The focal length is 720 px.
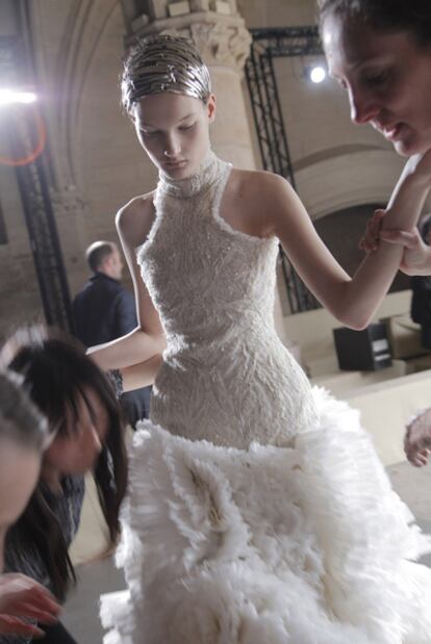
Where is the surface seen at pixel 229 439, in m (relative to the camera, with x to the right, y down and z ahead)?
(0.04, 0.30, 1.80)

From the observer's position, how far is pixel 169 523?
1.74 meters

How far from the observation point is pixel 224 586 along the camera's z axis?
5.07 feet

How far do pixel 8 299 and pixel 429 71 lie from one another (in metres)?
11.9

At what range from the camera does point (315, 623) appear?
1.56 metres

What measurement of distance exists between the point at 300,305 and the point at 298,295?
0.95 ft

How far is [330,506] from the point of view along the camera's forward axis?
5.66ft

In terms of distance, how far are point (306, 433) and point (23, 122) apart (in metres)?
11.2

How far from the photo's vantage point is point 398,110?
1082 mm

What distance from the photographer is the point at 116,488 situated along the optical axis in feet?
5.90

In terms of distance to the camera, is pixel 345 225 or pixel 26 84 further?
pixel 345 225

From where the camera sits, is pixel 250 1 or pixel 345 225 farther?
pixel 345 225

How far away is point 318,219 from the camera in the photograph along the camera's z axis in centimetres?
1513

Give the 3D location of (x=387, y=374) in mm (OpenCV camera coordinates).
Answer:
(2070, 625, 8641)

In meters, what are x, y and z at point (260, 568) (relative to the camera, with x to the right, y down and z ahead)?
(0.10, 0.55, 1.60)

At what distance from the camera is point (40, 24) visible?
36.0 feet

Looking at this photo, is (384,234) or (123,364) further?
(123,364)

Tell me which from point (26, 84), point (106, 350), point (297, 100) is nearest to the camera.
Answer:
point (106, 350)

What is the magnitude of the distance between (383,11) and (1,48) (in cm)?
1150

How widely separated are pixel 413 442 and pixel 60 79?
36.9 ft

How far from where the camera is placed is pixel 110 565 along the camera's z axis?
434 cm

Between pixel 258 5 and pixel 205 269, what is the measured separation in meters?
12.2

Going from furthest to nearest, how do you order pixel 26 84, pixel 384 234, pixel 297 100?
pixel 297 100 → pixel 26 84 → pixel 384 234
